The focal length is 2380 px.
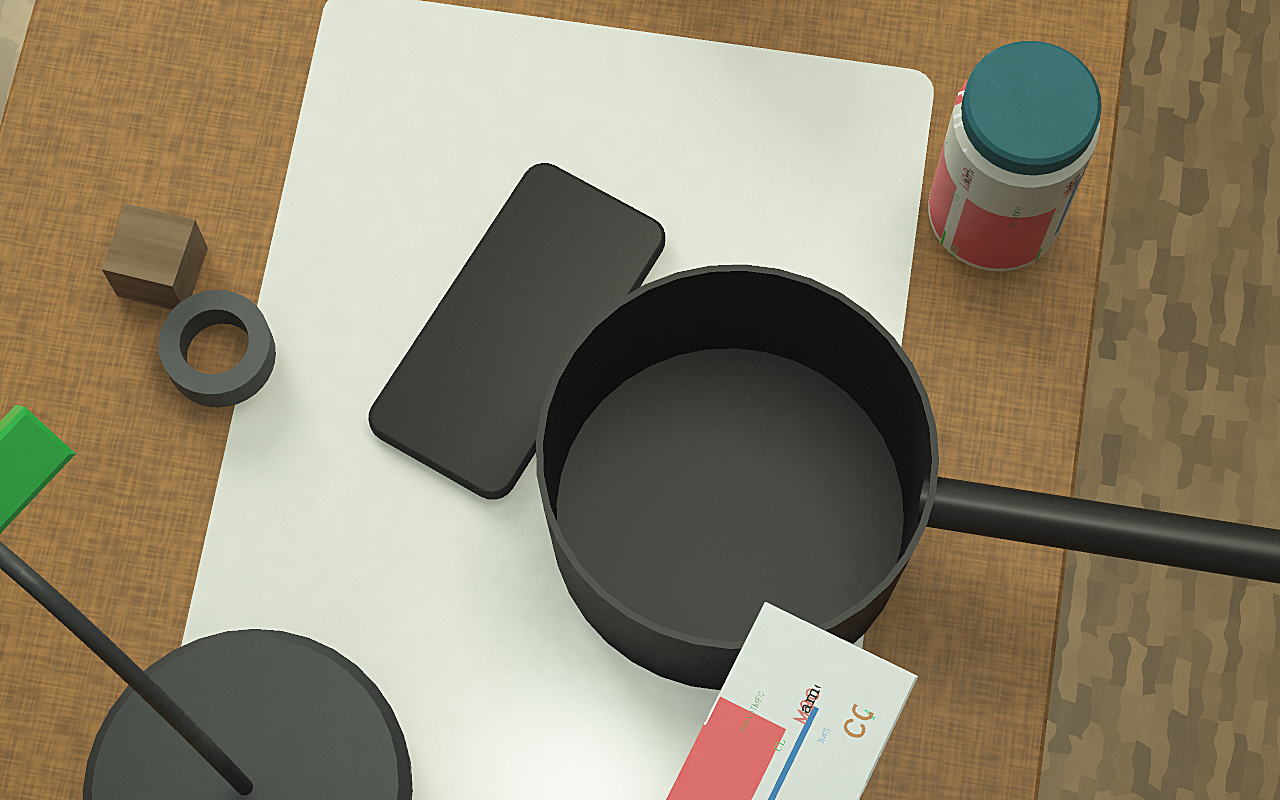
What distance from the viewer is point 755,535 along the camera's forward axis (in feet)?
3.56

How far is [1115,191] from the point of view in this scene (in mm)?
2020

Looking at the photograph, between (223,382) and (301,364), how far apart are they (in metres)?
0.04

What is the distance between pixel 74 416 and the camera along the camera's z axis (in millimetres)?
1111

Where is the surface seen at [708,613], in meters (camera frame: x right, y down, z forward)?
(0.031, 0.096, 1.075)

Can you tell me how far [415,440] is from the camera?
1097mm

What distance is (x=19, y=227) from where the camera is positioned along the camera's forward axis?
114.2 centimetres

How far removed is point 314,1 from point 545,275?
0.19 meters

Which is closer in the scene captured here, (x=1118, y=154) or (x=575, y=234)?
(x=575, y=234)

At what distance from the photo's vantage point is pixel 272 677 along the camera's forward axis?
3.450 feet

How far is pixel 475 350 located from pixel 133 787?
0.25 meters

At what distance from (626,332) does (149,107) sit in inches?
11.01

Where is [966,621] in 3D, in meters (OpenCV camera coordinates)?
(0.148, 0.100, 1.079)

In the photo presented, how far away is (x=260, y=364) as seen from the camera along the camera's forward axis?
109.8 cm

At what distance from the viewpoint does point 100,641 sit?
33.05 inches

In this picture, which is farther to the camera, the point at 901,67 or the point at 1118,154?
the point at 1118,154

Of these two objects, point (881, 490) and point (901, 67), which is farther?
point (901, 67)

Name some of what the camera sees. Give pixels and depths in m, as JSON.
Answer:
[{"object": "pot", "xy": [780, 473], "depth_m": 1.096}]
